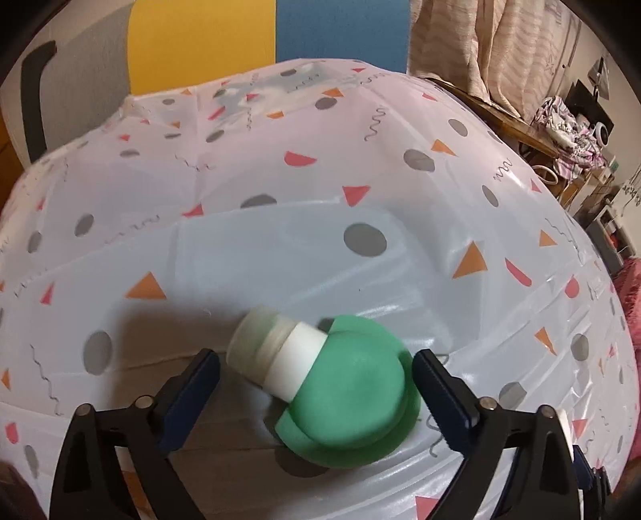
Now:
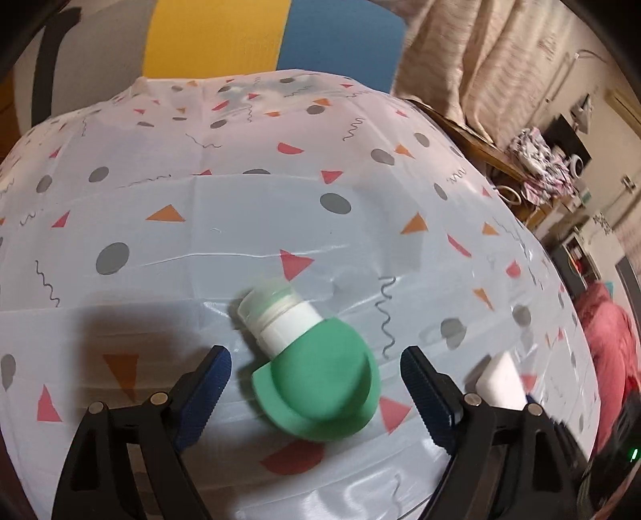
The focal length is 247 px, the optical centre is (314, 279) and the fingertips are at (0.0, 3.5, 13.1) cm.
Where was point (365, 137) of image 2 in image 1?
[393, 134]
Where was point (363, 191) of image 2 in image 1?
[400, 214]
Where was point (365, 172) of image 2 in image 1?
[399, 184]
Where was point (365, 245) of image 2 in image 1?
[412, 305]
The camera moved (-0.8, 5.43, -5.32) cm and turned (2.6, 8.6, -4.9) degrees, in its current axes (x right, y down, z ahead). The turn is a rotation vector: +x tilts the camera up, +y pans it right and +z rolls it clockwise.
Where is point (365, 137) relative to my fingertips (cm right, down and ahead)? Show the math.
Match in image 1: (393, 134)
Lens distortion: too large to triangulate
Depth ≈ 27.3 cm
Right of the camera ≈ 6.5 cm
Down from the camera ≈ -18.1 cm
Offset = (right, down, depth) − fingertips = (6.5, -18.1, 27.3) − (0.0, 3.5, 13.1) = (6.5, -21.6, 14.2) cm
Would the fingertips close on that exact spot? no
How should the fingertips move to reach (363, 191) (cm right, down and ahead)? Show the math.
Match in image 1: (400, 214)
Lens distortion: too large to triangulate
Depth ≈ 24.1 cm
Right of the camera ≈ 5.1 cm
Down from the camera ≈ -9.2 cm
Offset = (right, down, depth) − fingertips = (5.1, -9.2, 24.1) − (0.0, 3.5, 13.1) = (5.1, -12.7, 11.0) cm
Would the fingertips close on that exact spot? no
